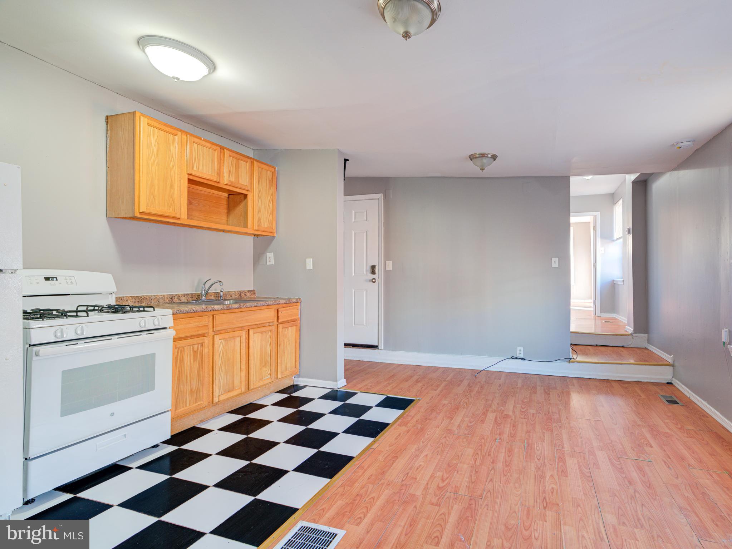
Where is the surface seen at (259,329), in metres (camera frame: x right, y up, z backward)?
(-0.84, -0.44, -3.40)

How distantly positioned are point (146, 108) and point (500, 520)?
3.26 m

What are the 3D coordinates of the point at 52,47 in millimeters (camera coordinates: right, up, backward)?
(-1634, 1181, -2229)

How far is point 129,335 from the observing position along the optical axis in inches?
89.8

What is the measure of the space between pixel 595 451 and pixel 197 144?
3.35 metres

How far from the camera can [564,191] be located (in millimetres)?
4727

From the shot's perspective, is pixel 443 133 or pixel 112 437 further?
pixel 443 133

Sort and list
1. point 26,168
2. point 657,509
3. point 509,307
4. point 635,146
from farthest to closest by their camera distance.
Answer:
1. point 509,307
2. point 635,146
3. point 26,168
4. point 657,509

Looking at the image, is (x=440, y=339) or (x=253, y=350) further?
(x=440, y=339)

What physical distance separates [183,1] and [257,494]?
2.22 metres

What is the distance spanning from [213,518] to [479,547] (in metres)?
1.10

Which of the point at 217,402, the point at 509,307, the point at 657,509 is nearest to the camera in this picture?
the point at 657,509

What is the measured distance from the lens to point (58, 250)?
2469 millimetres

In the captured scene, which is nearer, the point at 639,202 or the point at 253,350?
the point at 253,350

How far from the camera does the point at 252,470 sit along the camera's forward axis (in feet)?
7.39

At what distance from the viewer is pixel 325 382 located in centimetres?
391

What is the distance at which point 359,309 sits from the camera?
17.3 feet

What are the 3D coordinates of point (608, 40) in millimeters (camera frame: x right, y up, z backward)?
(1148, 1108, -2023)

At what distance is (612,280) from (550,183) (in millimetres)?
3988

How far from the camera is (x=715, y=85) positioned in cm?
247

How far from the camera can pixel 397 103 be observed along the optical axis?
9.33ft

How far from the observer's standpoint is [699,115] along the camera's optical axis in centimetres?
293

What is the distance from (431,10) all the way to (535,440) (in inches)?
99.2
